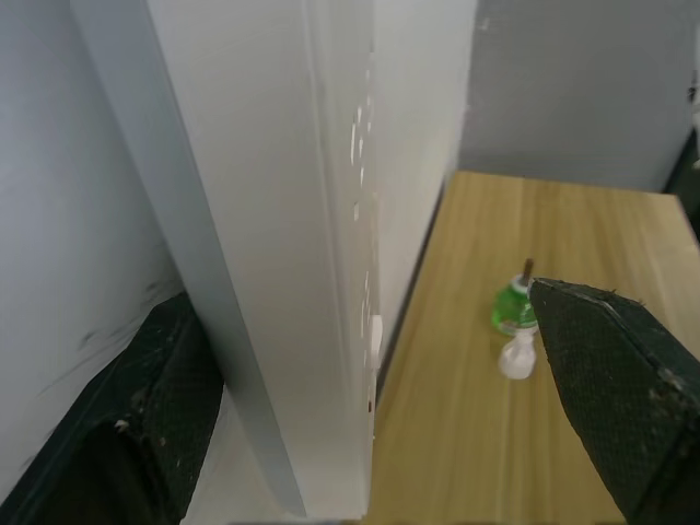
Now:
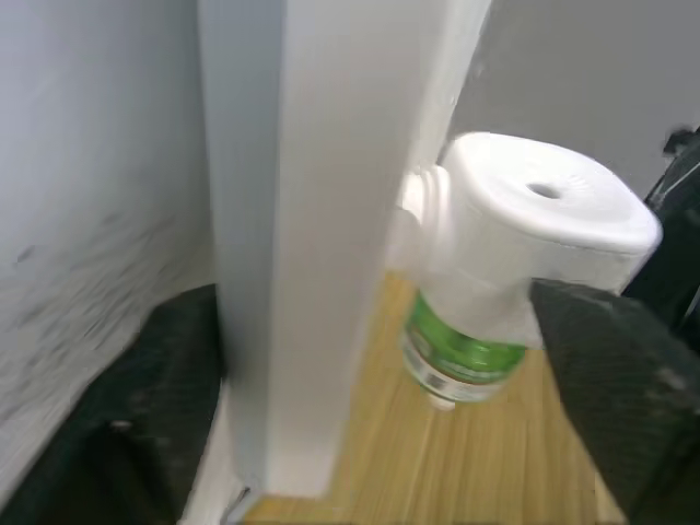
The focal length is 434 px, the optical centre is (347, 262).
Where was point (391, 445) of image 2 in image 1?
[476, 421]
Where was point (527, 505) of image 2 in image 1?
hidden
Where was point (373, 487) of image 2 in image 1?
[467, 464]
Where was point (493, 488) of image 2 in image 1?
hidden
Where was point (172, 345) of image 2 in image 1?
on the gripper
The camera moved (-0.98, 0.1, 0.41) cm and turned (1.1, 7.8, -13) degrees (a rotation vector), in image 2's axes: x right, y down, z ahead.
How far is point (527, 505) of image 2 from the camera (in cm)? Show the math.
Match in image 1: hidden, so can't triangulate
Depth ≈ 31.2 cm
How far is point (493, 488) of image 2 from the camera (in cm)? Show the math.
Match in image 1: hidden, so can't triangulate
Depth ≈ 31.8 cm
